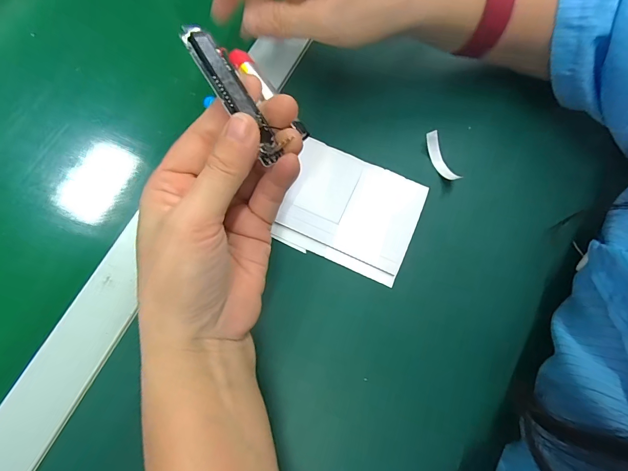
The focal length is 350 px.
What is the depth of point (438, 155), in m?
0.253
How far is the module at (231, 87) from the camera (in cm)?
16.1
